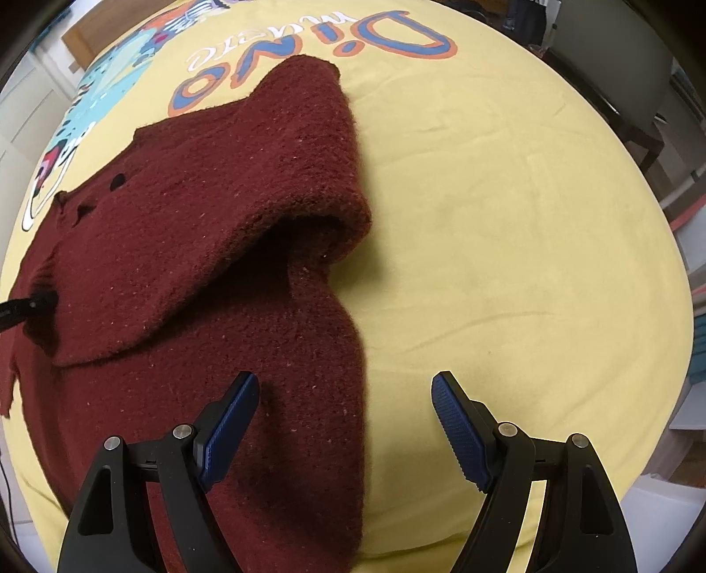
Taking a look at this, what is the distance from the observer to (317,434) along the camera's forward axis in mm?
122

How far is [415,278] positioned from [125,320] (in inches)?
7.44

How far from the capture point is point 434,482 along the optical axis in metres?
0.116

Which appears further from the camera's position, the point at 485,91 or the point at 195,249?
the point at 485,91

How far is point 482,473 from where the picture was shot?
58 millimetres

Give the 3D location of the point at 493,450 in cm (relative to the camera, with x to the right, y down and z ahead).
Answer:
(4.3, 4.4, 6.3)

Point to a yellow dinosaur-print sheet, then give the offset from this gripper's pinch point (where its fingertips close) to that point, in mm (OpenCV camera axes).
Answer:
(507,220), offset (97, -87, 14)

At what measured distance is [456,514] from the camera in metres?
0.110

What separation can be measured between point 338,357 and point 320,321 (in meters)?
0.019

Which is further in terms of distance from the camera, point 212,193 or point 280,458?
point 212,193

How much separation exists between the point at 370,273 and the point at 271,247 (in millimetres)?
55

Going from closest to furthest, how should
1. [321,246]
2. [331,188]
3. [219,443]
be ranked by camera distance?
[219,443], [331,188], [321,246]

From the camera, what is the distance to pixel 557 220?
140mm

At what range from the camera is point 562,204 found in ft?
0.468

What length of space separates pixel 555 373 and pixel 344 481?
0.132 m

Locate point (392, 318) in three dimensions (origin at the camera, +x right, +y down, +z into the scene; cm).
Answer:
(2.3, 0.9, 13.7)

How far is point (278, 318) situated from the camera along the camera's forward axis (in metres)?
0.136

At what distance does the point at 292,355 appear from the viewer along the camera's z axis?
0.132m
